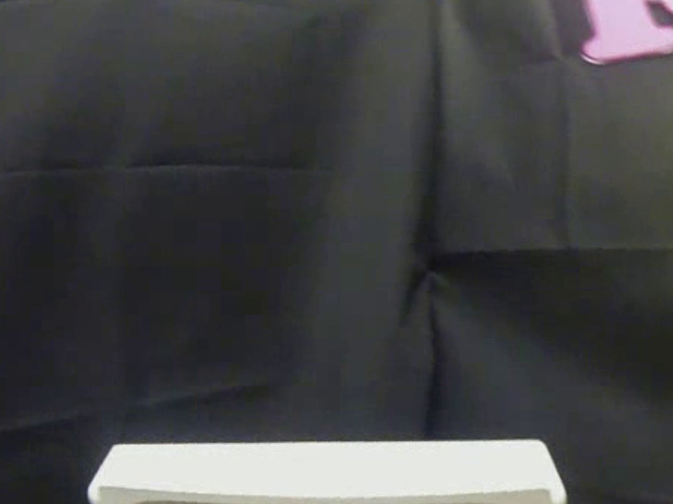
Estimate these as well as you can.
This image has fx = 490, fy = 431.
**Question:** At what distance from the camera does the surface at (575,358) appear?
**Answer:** The picture puts the surface at (575,358) at a depth of 55.4 centimetres.

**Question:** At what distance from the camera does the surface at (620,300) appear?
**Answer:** The picture puts the surface at (620,300) at a depth of 52.5 centimetres.

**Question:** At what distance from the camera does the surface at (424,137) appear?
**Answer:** The picture puts the surface at (424,137) at a depth of 72.8 centimetres.

